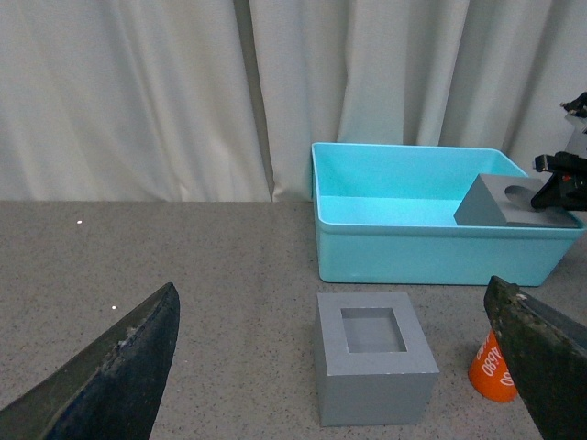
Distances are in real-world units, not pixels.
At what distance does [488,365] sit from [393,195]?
1.209 ft

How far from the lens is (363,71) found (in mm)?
533

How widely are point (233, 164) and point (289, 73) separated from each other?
7.04 inches

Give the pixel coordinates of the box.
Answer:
[440,230]

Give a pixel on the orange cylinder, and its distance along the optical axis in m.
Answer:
[491,371], 0.341 m

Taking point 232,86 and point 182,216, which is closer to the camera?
point 232,86

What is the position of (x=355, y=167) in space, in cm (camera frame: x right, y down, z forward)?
(10.7, -10.0, 62.8)

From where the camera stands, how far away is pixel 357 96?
0.556 metres

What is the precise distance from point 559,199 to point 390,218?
0.239m

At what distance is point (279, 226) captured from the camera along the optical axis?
587 mm

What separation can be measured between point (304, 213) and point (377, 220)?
12.1cm

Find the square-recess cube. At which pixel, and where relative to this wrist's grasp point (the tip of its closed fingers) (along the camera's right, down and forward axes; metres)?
[371, 368], offset (0.052, 0.094, 0.187)

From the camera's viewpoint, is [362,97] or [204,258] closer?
[204,258]

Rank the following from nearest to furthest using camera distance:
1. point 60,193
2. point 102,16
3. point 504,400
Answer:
point 504,400 < point 102,16 < point 60,193

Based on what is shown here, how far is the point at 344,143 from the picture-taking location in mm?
607

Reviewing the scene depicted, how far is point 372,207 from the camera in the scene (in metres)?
0.639

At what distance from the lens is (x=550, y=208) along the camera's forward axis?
0.458 m

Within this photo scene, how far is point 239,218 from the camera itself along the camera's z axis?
1.986 ft

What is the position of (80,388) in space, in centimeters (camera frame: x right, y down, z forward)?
(-3.7, 2.8, 6.3)

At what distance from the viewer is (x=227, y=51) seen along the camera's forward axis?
1.657ft
